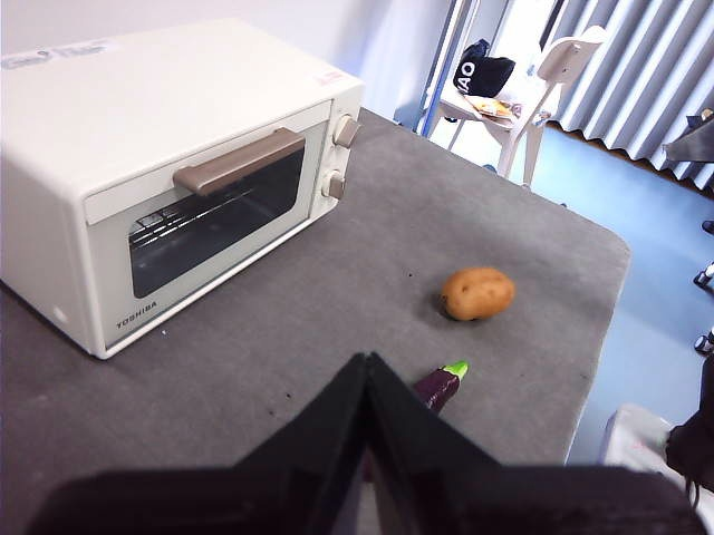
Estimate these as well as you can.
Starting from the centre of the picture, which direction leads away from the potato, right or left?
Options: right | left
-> left
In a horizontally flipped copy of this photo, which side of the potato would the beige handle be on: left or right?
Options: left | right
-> right
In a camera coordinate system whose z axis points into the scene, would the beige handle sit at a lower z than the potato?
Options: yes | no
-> yes
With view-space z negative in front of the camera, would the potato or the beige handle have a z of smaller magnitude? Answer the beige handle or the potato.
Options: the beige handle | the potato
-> the beige handle
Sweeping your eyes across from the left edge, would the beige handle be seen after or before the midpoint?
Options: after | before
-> before
